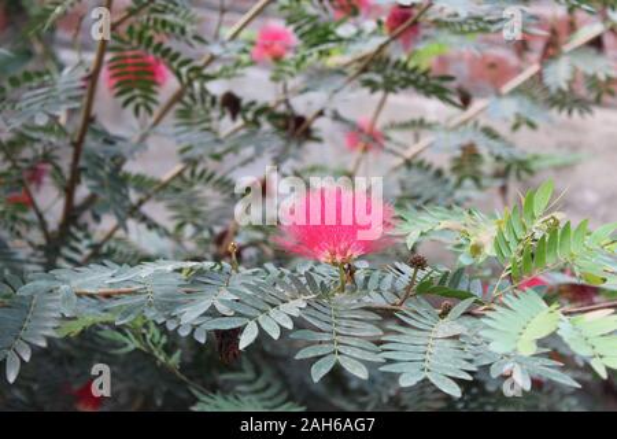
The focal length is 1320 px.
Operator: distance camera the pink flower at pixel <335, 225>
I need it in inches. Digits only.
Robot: 21.9
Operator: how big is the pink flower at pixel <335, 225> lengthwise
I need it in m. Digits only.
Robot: 0.047
